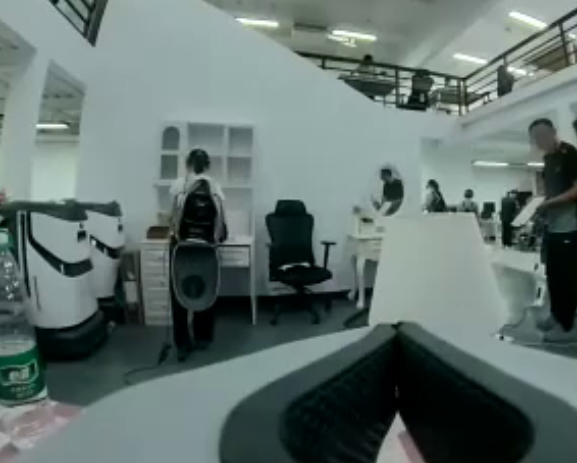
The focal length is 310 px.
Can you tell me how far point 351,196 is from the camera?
3.513 meters

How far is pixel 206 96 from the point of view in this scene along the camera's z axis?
323.9 centimetres

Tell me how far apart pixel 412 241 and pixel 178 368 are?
2.244m

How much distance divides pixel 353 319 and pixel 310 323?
40.3 cm

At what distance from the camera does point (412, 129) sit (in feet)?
11.764

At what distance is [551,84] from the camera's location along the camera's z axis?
8.747ft

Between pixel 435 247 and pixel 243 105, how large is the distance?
327.7 centimetres

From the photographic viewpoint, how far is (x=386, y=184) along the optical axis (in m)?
3.567

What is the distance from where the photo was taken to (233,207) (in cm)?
329.5

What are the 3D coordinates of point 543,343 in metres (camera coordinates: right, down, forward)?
(1.811, 0.958, 1.792)

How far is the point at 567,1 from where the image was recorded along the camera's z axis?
135.04 inches

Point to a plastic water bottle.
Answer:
[7, 343]

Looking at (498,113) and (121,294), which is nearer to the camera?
(121,294)

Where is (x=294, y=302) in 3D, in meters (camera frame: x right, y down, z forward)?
(0.052, 0.791, 3.545)

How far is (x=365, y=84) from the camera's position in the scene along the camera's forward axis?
16.488 ft

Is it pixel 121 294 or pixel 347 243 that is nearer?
pixel 121 294

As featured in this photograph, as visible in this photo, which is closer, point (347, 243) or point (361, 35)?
point (347, 243)

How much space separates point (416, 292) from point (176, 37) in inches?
151.85
